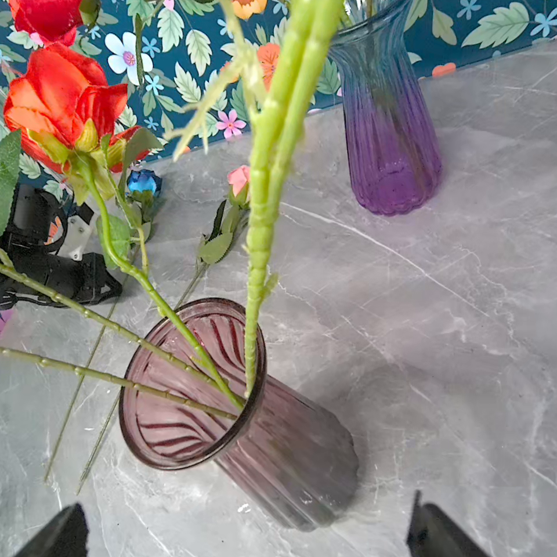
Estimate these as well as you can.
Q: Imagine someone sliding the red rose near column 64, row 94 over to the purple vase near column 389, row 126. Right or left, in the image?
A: right
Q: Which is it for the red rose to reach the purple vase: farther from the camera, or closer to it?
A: farther
